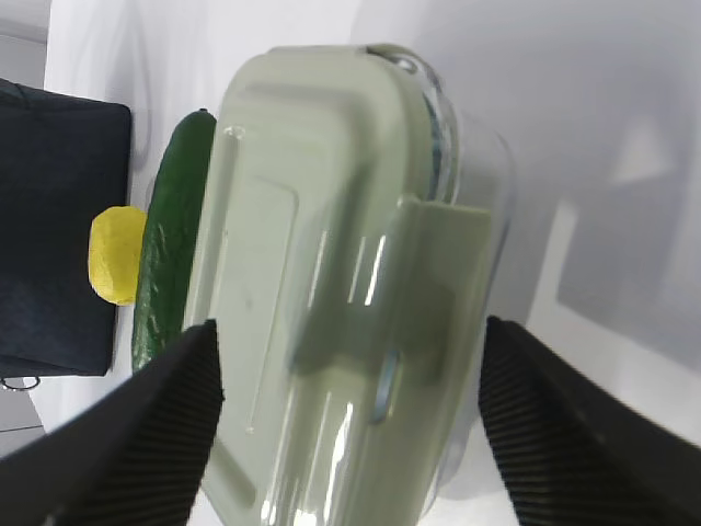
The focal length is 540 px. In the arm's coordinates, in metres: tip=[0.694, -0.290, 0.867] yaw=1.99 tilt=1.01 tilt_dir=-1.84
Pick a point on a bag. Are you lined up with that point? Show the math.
Bag: pixel (64, 145)
Where the gripper would land if lowered vertically: (351, 355)
Error right in the picture ≈ -0.361 m
Error up in the picture ≈ 0.145 m
Picture right, in the arm's axes = (cos(yaw), sin(yaw)) = (cos(1.99), sin(1.99)) = (-0.407, 0.913)
Picture up, in the arm's axes = (-sin(yaw), cos(yaw)) = (-0.913, -0.407)
Move = error right × picture right + error up × picture up = -0.361 × (-0.407, 0.913) + 0.145 × (-0.913, -0.407) = (0.015, -0.389) m
Target = tip + move = (0.694, -0.290) + (0.015, -0.389) = (0.709, -0.679) m
Length of the move = √(0.015² + (-0.389)²) = 0.389 m
Lined up (within 0.02 m)? 0.389 ≥ 0.02, so no
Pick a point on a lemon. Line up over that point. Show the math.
Lemon: pixel (117, 227)
Where the gripper would land if lowered vertically: (351, 355)
Error right in the picture ≈ -0.287 m
Error up in the picture ≈ 0.072 m
Picture right, in the arm's axes = (cos(yaw), sin(yaw)) = (cos(1.99), sin(1.99)) = (-0.407, 0.913)
Picture up, in the arm's axes = (-sin(yaw), cos(yaw)) = (-0.913, -0.407)
Move = error right × picture right + error up × picture up = -0.287 × (-0.407, 0.913) + 0.072 × (-0.913, -0.407) = (0.051, -0.291) m
Target = tip + move = (0.694, -0.290) + (0.051, -0.291) = (0.745, -0.581) m
Length of the move = √(0.051² + (-0.291)²) = 0.295 m
Lined up to begin with (within 0.02 m)? 0.295 ≥ 0.02, so no
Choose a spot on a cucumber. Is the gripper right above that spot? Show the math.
Cucumber: pixel (181, 180)
Where the gripper would land if lowered vertically: (351, 355)
Error right in the picture ≈ -0.179 m
Error up in the picture ≈ 0.083 m
Picture right, in the arm's axes = (cos(yaw), sin(yaw)) = (cos(1.99), sin(1.99)) = (-0.407, 0.913)
Picture up, in the arm's axes = (-sin(yaw), cos(yaw)) = (-0.913, -0.407)
Move = error right × picture right + error up × picture up = -0.179 × (-0.407, 0.913) + 0.083 × (-0.913, -0.407) = (-0.003, -0.197) m
Target = tip + move = (0.694, -0.290) + (-0.003, -0.197) = (0.691, -0.487) m
Length of the move = √((-0.003)² + (-0.197)²) = 0.197 m
Lined up (within 0.02 m)? 0.197 ≥ 0.02, so no
